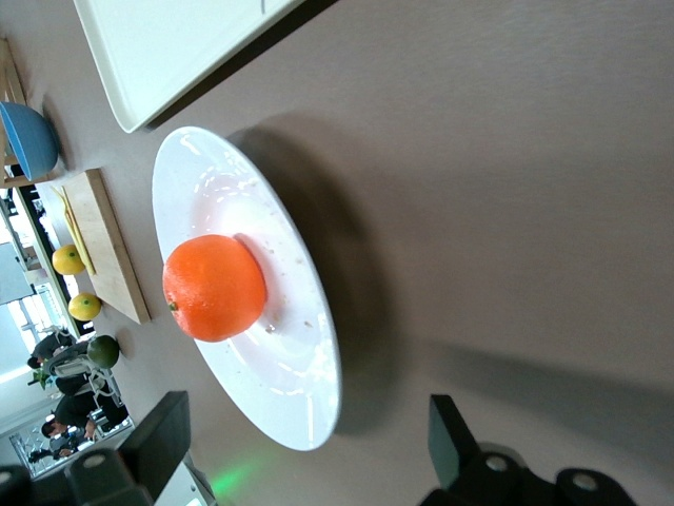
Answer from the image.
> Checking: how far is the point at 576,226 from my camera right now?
127 mm
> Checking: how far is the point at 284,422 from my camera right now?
277 mm
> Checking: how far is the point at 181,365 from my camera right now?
556 mm
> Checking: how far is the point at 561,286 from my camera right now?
136 mm
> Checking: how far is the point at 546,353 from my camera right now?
148 mm
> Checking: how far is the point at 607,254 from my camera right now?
123 mm
